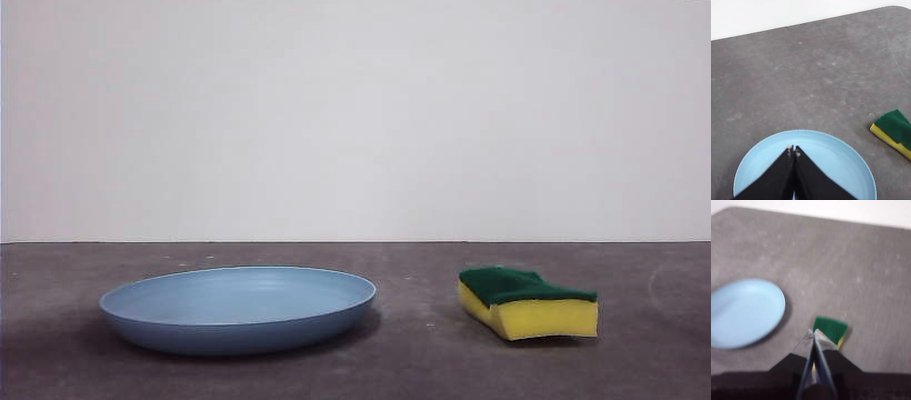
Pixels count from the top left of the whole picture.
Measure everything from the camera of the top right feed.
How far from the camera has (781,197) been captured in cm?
8.6

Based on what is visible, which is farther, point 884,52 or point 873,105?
point 884,52

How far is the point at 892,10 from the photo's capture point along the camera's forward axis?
110.0 cm

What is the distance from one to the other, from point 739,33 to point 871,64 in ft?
1.37

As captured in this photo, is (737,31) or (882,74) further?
(737,31)

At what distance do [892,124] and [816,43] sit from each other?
41.5 centimetres

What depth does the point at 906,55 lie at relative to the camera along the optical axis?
2.518 feet

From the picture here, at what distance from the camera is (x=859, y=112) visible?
1.767 feet

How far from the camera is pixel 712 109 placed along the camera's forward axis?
1.654 ft

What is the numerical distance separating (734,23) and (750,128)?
0.43m

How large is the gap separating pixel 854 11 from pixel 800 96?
61.4 cm

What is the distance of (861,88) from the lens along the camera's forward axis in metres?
0.61

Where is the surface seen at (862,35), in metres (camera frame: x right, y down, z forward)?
(0.171, -0.215, 0.860)

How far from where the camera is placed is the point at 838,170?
0.41 meters

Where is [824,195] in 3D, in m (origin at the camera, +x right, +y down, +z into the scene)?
(0.004, 0.031, 0.082)

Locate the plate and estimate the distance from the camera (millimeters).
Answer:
[833, 167], 409 millimeters

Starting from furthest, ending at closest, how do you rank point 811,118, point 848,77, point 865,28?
1. point 865,28
2. point 848,77
3. point 811,118

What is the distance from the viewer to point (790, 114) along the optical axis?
514mm
